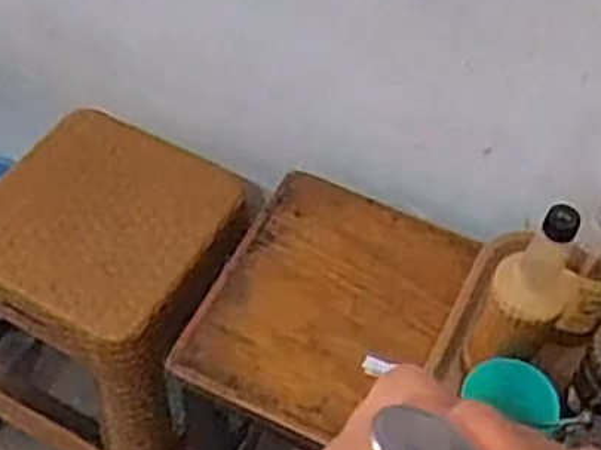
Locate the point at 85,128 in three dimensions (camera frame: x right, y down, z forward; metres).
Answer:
(-0.275, -0.125, 1.188)

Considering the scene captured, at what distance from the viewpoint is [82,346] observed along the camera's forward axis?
1078 millimetres

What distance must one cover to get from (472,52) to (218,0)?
1.063 feet

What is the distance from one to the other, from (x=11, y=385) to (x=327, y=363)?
656 millimetres

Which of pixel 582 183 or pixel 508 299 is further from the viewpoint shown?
pixel 582 183

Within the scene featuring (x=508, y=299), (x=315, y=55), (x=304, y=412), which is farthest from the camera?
(x=315, y=55)

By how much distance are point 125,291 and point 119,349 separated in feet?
0.212

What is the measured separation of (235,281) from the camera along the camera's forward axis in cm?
104.4

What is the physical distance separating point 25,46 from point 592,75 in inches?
32.22

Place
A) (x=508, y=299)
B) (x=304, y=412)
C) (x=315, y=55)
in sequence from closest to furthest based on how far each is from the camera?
(x=508, y=299), (x=304, y=412), (x=315, y=55)

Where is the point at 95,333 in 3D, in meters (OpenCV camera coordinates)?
(-0.226, 0.117, 1.053)

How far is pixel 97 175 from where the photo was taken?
1140mm

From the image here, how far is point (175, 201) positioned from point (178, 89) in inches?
7.02

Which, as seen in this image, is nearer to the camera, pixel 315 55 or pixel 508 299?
pixel 508 299

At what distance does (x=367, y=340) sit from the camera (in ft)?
3.404

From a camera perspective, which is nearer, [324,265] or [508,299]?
[508,299]

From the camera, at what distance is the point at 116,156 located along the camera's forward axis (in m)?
1.161

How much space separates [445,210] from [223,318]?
1.085ft

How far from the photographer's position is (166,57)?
122.8 cm

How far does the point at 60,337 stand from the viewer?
1.085 m

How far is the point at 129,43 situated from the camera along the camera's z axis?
124.1 centimetres

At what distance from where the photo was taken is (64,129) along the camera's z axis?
118.0 centimetres

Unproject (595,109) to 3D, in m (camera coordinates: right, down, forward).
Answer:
(0.313, -0.123, 0.963)
